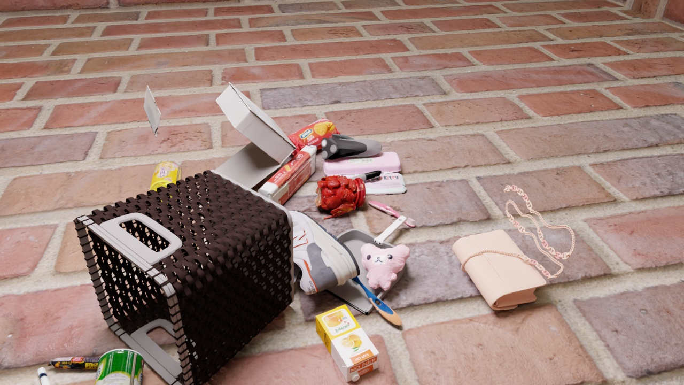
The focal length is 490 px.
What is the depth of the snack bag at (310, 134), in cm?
136.6
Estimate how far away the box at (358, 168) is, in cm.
125.4
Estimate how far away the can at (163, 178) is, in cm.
118.8
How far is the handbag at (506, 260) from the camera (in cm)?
91.9
